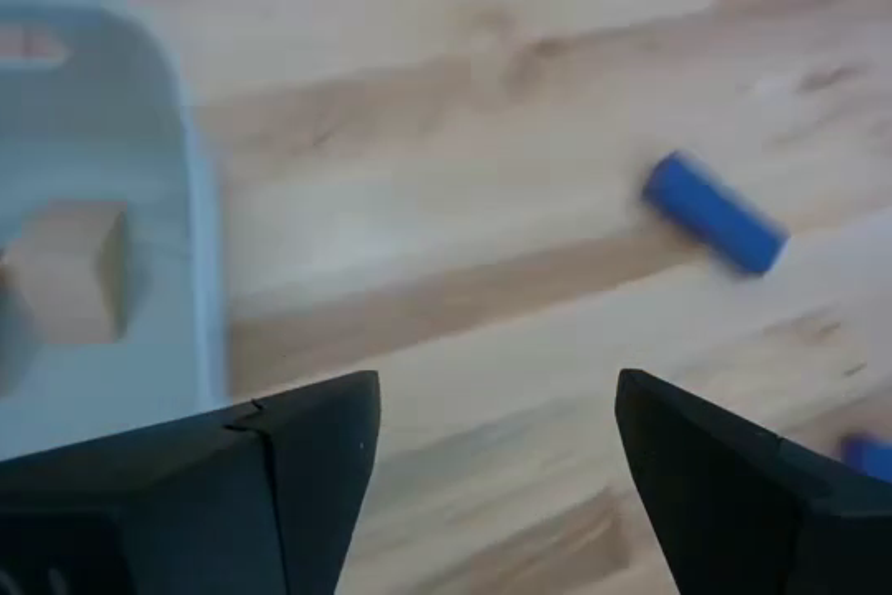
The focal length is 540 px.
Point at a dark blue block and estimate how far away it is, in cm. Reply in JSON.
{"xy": [684, 192], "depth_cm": 26.7}
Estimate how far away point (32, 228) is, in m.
0.197
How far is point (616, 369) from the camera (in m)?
0.267
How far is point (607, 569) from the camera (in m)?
0.257
